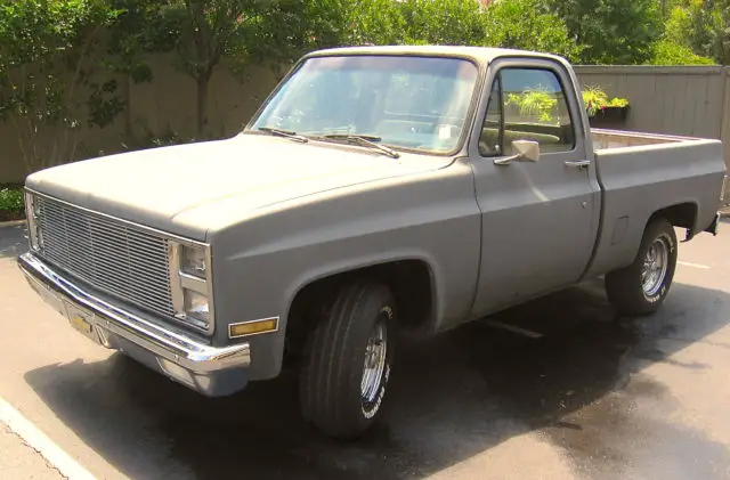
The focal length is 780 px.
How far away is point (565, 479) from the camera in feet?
12.2

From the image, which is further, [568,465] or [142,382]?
[142,382]

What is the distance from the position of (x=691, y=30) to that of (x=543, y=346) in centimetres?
2304

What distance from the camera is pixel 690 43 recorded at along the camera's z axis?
25406mm

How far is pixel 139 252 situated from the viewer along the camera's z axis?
3.60m

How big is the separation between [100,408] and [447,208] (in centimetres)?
220

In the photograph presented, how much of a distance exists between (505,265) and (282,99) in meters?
1.90

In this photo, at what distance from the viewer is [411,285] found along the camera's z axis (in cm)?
426

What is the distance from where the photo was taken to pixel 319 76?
5.12 m

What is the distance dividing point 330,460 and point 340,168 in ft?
4.85

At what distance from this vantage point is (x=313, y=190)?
3641 millimetres

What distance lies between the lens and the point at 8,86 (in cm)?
909

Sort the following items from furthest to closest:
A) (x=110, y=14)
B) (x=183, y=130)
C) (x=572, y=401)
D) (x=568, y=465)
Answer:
(x=183, y=130) → (x=110, y=14) → (x=572, y=401) → (x=568, y=465)

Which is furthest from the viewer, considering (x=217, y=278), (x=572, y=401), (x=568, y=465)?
(x=572, y=401)

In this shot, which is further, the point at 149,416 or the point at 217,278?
the point at 149,416

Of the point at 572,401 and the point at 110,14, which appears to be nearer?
the point at 572,401

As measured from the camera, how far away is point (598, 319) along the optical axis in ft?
20.3

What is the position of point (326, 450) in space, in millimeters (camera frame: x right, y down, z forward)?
(-193, 1067, 3922)

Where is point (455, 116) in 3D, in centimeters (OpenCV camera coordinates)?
(52, -71, 444)

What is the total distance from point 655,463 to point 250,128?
321 centimetres

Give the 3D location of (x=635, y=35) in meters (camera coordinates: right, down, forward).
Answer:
(6.89, -5.19, 19.72)

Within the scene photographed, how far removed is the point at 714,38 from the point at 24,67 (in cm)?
2125

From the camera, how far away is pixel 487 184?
4.41 m
